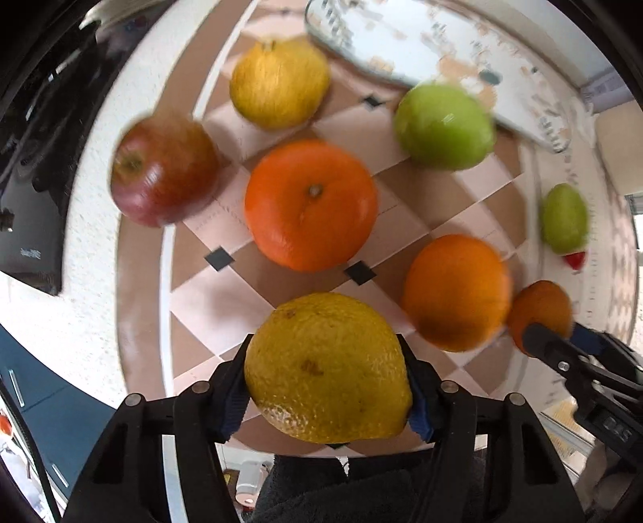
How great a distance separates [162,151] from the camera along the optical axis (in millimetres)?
89

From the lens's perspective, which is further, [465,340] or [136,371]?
[136,371]

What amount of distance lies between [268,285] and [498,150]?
20.9 centimetres

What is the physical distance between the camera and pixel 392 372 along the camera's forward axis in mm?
76

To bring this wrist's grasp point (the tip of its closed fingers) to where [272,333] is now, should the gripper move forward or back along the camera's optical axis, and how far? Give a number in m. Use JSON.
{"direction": "back", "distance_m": 0.048}

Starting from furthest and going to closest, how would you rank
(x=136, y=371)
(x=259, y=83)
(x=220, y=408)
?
(x=136, y=371)
(x=259, y=83)
(x=220, y=408)

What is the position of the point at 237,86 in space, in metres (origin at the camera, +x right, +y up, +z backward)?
(-0.043, 0.093, -0.092)

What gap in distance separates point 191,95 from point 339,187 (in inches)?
5.86

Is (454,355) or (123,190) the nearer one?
(123,190)

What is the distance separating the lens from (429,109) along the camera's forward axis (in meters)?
0.093

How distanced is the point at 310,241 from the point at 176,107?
15.8 cm

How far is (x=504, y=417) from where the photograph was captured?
55 millimetres

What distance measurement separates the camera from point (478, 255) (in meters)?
0.105

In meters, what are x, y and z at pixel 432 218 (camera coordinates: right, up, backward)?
(0.071, 0.035, -0.146)

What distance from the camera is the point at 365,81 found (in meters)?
0.139

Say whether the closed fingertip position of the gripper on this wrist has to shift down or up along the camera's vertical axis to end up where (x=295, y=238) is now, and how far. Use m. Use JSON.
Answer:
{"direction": "up", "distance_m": 0.049}

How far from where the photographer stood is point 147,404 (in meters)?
0.062

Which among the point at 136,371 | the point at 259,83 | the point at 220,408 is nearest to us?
the point at 220,408

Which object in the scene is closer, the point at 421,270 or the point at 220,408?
the point at 220,408

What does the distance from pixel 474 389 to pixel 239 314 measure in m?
0.184

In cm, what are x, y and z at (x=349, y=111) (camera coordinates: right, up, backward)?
(1.7, 10.9, -14.0)

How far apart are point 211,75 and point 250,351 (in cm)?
20.0

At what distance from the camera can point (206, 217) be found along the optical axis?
0.448 feet

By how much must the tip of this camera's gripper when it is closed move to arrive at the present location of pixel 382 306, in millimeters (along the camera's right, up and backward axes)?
(36, 15, -15)

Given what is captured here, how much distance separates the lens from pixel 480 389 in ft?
0.503

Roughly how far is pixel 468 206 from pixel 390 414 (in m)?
0.146

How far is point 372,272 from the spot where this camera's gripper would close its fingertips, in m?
0.048
